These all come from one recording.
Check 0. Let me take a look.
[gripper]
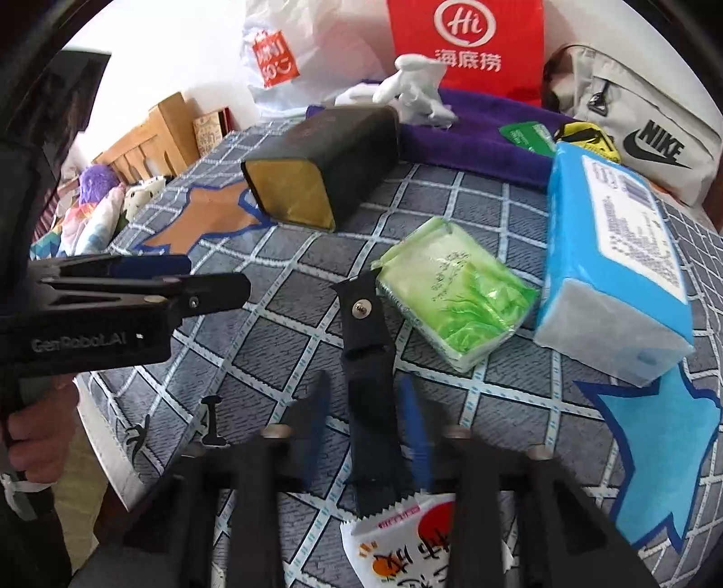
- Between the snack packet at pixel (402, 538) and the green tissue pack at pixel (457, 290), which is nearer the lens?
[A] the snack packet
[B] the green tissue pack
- A
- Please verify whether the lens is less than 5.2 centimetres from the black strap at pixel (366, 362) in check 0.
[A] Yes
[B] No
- B
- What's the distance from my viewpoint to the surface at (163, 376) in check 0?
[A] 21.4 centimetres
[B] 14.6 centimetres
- B
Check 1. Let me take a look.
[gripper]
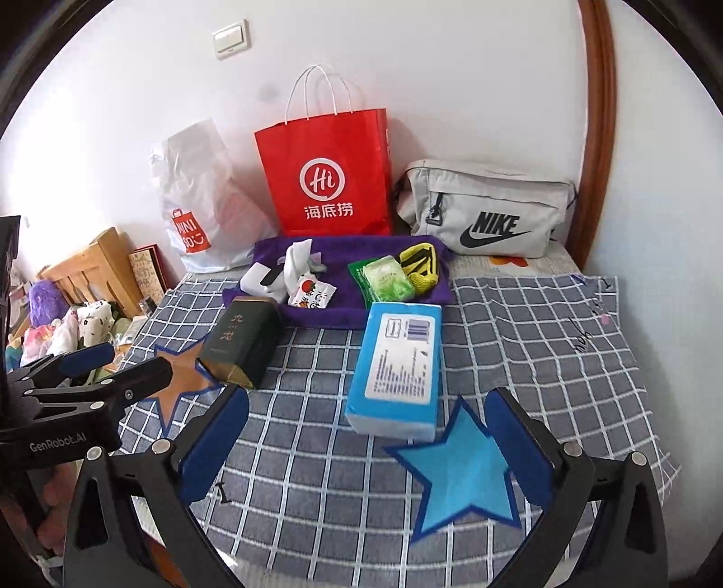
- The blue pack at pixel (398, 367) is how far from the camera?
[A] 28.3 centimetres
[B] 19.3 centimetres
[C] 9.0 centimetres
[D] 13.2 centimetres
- A
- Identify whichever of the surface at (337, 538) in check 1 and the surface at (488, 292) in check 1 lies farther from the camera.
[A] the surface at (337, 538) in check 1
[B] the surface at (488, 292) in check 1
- B
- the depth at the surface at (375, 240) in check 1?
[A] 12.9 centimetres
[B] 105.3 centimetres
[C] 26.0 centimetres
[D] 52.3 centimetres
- D
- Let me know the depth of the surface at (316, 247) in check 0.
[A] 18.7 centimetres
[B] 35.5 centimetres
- A
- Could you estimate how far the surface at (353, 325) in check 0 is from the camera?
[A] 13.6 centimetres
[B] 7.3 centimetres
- A
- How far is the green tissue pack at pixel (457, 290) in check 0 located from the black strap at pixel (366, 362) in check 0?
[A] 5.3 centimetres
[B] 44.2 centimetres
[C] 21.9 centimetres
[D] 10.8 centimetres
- A
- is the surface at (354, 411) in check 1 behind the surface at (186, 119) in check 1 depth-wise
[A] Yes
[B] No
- B
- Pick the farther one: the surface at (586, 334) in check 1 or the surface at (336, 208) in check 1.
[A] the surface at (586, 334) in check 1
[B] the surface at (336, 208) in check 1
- B
